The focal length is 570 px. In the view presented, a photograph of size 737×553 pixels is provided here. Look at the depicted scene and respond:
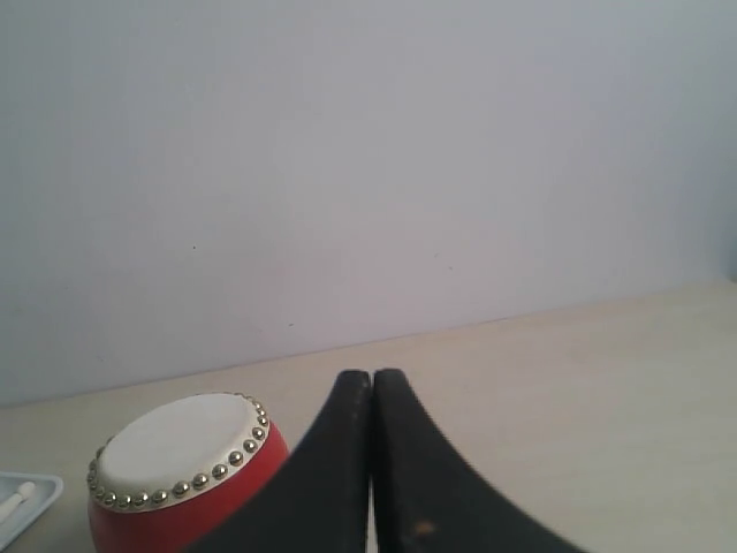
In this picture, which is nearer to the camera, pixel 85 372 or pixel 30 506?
pixel 30 506

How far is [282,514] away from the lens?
6.8cm

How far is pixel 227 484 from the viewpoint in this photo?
349mm

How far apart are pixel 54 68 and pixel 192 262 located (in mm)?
244

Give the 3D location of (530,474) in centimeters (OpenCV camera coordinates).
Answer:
(12.5, 16.7, 43.7)

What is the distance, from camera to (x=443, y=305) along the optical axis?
0.688 m

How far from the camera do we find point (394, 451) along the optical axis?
0.085 meters

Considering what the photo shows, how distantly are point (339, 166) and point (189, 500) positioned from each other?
0.384m

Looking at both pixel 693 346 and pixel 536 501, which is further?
pixel 693 346

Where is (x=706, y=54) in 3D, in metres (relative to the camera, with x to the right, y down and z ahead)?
(0.350, -0.207, 0.590)

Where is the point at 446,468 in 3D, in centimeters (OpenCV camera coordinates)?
(1.1, 3.0, 7.9)

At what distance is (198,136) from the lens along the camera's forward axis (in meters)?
0.614

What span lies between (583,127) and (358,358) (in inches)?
14.20

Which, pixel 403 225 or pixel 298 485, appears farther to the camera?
pixel 403 225

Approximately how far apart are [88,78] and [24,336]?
0.326m

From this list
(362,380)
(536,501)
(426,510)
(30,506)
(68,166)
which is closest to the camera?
(426,510)

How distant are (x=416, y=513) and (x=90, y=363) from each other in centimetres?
73.8

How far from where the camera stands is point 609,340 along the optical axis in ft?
1.991

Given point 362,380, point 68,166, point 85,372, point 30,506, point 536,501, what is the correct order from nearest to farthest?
point 362,380 → point 536,501 → point 30,506 → point 68,166 → point 85,372

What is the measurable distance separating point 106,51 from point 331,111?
0.234 metres

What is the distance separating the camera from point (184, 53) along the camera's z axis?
0.584 metres

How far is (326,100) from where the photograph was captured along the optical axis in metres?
0.602

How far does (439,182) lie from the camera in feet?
2.082
